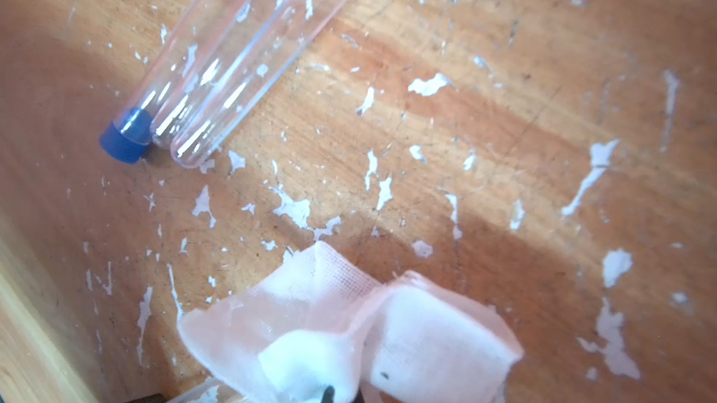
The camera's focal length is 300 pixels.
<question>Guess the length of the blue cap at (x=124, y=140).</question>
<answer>0.9 in</answer>
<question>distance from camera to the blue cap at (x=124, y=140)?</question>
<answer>5.1 in</answer>
